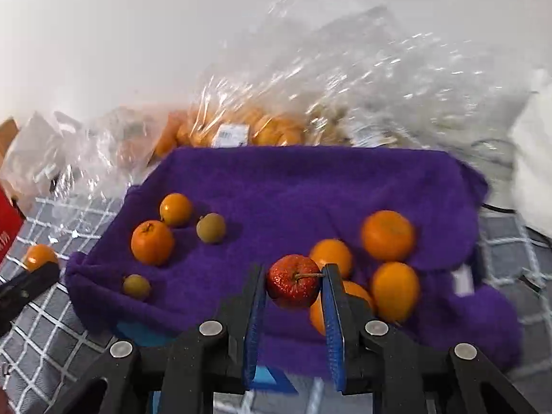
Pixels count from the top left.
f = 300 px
the small red fruit at (292,280) distance from the small brown fruit at (211,228) - 17 cm
nearer of the small brown fruit at (211,228) and the small red fruit at (292,280) - the small red fruit
the small brown fruit at (211,228) grip opening - 3 cm
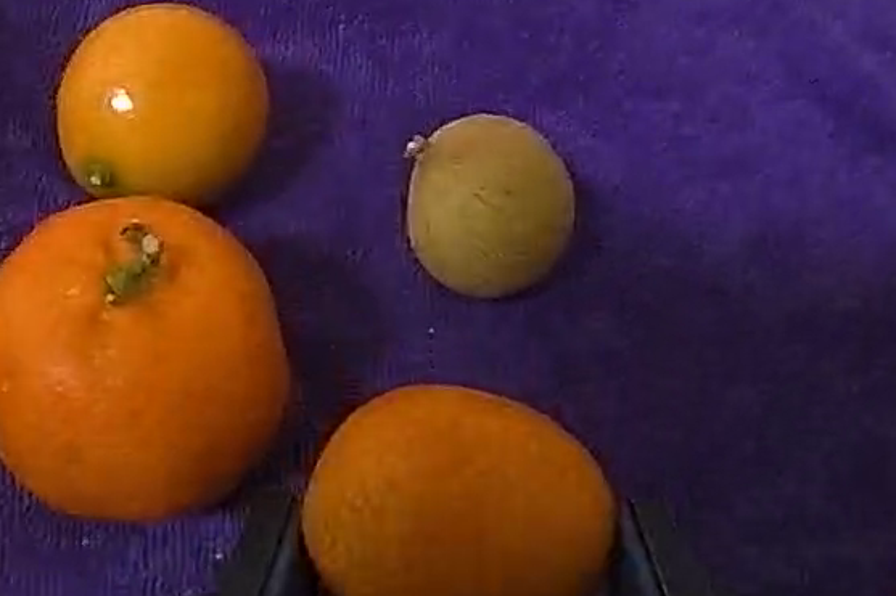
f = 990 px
the green-brown fruit at (489,206) distance from the orange mandarin at (457,516) - 5 cm
nearer of the green-brown fruit and the orange mandarin - the orange mandarin
